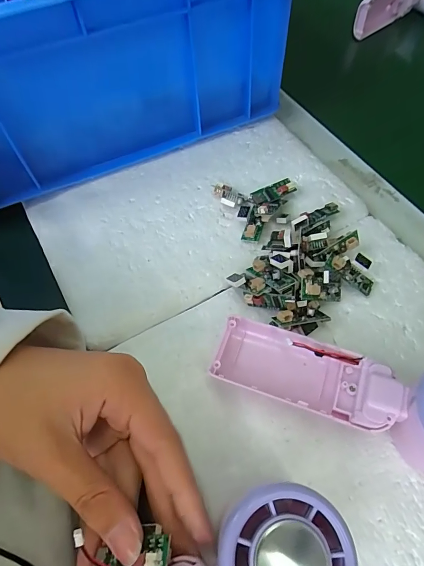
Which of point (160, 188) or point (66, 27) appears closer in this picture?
point (66, 27)

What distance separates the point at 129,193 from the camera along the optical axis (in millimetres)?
319

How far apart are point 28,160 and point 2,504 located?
26.3 cm

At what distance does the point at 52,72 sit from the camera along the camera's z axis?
0.845 feet

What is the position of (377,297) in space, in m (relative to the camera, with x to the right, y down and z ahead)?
(0.121, 0.011, 0.260)

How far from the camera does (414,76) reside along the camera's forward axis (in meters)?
0.57

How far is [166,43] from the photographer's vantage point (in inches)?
10.78

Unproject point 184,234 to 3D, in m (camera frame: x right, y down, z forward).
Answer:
(-0.021, -0.038, 0.294)

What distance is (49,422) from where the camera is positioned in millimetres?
168

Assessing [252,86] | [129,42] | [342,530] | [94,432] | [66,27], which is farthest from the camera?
[252,86]

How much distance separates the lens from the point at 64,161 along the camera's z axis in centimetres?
31.3

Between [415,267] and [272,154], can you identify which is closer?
[415,267]

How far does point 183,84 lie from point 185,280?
0.16m

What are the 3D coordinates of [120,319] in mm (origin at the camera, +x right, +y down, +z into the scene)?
(-64, 26, 256)

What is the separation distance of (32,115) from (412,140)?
0.63 metres

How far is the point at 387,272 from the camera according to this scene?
27.2 cm

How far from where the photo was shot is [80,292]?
264mm

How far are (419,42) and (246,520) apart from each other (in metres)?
0.65

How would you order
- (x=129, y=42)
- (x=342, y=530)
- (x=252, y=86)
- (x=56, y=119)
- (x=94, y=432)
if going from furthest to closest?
(x=252, y=86), (x=56, y=119), (x=129, y=42), (x=94, y=432), (x=342, y=530)

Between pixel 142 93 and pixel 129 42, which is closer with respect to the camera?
pixel 129 42

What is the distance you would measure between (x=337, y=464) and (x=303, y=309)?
0.10 meters

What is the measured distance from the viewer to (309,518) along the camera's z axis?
0.473 feet

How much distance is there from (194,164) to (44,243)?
0.14 metres
